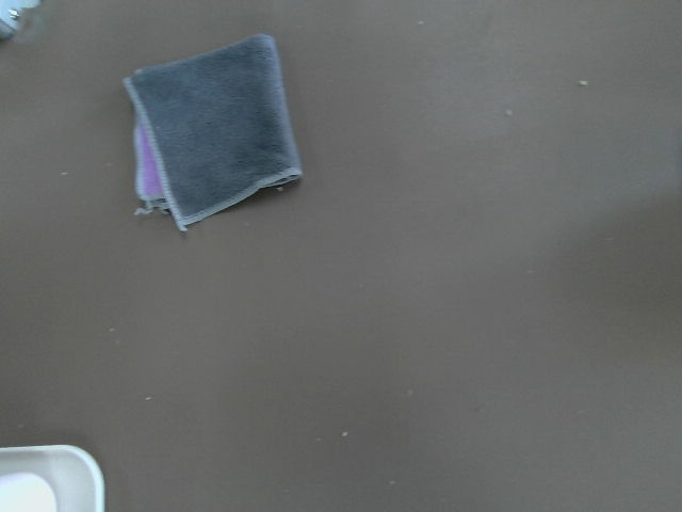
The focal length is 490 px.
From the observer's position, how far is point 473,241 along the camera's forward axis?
35.8cm

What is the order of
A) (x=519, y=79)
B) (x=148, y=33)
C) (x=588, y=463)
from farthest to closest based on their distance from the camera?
(x=148, y=33)
(x=519, y=79)
(x=588, y=463)

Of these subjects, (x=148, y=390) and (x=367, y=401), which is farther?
(x=148, y=390)

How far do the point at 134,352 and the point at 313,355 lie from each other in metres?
0.141

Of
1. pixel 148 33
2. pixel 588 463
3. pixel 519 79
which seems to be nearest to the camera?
pixel 588 463

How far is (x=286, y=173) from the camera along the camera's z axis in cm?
36.7

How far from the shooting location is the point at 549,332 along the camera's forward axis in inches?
13.51

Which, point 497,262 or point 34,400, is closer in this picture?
point 497,262

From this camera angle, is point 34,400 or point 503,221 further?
point 34,400

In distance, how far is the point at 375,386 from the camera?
0.353 m

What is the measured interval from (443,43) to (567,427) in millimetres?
295

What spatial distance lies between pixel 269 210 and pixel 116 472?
22.8cm

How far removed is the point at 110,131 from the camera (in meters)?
0.411

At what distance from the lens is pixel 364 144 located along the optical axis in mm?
380

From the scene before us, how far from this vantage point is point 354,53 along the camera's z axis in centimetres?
39.1

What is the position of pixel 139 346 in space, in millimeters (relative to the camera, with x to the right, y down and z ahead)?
(-157, 71, 381)

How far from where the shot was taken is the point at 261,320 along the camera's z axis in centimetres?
37.1

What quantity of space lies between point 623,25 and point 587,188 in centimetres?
12.9

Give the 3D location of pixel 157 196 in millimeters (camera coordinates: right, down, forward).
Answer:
(-145, -45, 386)

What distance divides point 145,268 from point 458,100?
27.6cm

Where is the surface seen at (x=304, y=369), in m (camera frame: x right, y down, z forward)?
(-0.028, 0.085, 0.362)

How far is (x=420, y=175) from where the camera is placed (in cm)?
37.1

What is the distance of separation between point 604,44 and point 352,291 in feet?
0.863
